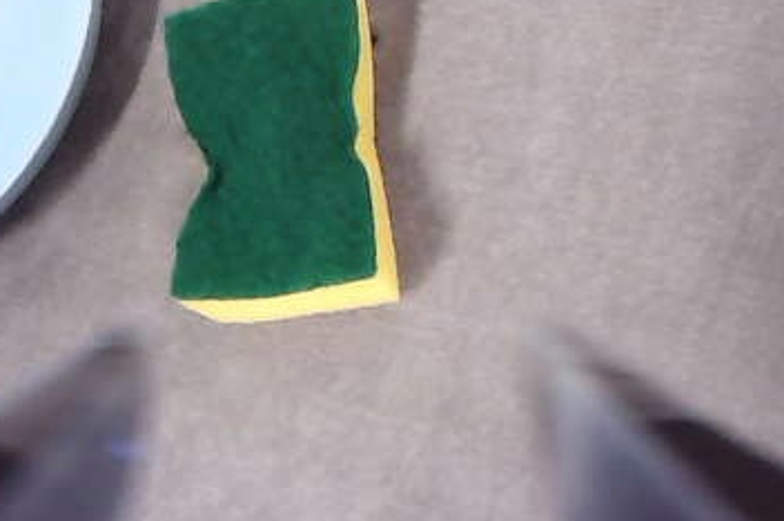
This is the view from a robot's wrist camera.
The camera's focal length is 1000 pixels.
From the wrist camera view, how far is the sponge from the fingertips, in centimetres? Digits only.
16.3
